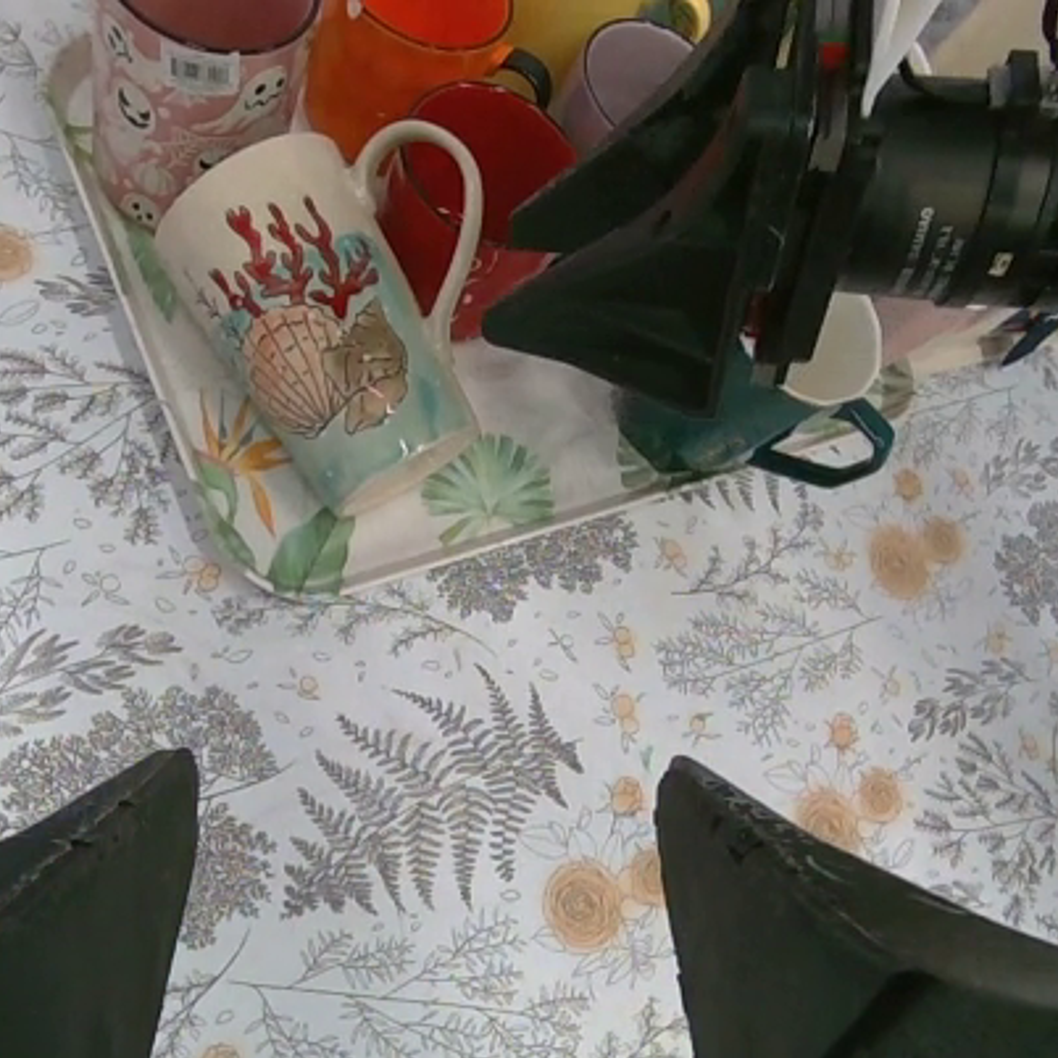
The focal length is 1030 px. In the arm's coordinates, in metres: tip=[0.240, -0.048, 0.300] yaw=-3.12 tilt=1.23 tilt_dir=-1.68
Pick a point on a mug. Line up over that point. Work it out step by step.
Mug: at (280, 261)
Where the gripper would land: (186, 917)
Error right in the image ≈ 0.004 m
Error up in the image ≈ 0.246 m
Image right, in the arm's axes = (cos(yaw), sin(yaw)) = (cos(-3.12), sin(-3.12)) = (-1.000, -0.022)
Image up, in the arm's axes = (-sin(yaw), cos(yaw)) = (0.022, -1.000)
Move = error right * image right + error up * image up = 0.004 * (-1.000, -0.022) + 0.246 * (0.022, -1.000) = (0.001, -0.246) m
Target = tip + move = (0.240, -0.048) + (0.001, -0.246) = (0.241, -0.294) m
Length of the move = sqrt(0.001^2 + (-0.246)^2) = 0.246 m
Lined up already (within 0.02 m)? 0.246 >= 0.02, so no
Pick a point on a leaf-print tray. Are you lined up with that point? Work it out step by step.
Leaf-print tray: at (548, 467)
Where the gripper would land: (186, 917)
Error right in the image ≈ 0.160 m
Error up in the image ≈ 0.227 m
Image right, in the arm's axes = (cos(yaw), sin(yaw)) = (cos(-3.12), sin(-3.12)) = (-1.000, -0.022)
Image up, in the arm's axes = (-sin(yaw), cos(yaw)) = (0.022, -1.000)
Move = error right * image right + error up * image up = 0.160 * (-1.000, -0.022) + 0.227 * (0.022, -1.000) = (-0.155, -0.231) m
Target = tip + move = (0.240, -0.048) + (-0.155, -0.231) = (0.085, -0.279) m
Length of the move = sqrt((-0.155)^2 + (-0.231)^2) = 0.278 m
Lined up (within 0.02 m)? 0.278 >= 0.02, so no
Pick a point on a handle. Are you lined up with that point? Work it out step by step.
Handle: at (403, 132)
Where the gripper would land: (186, 917)
Error right in the image ≈ 0.049 m
Error up in the image ≈ 0.306 m
Image right, in the arm's axes = (cos(yaw), sin(yaw)) = (cos(-3.12), sin(-3.12)) = (-1.000, -0.022)
Image up, in the arm's axes = (-sin(yaw), cos(yaw)) = (0.022, -1.000)
Move = error right * image right + error up * image up = 0.049 * (-1.000, -0.022) + 0.306 * (0.022, -1.000) = (-0.042, -0.307) m
Target = tip + move = (0.240, -0.048) + (-0.042, -0.307) = (0.198, -0.355) m
Length of the move = sqrt((-0.042)^2 + (-0.307)^2) = 0.310 m
Lined up (within 0.02 m)? 0.310 >= 0.02, so no
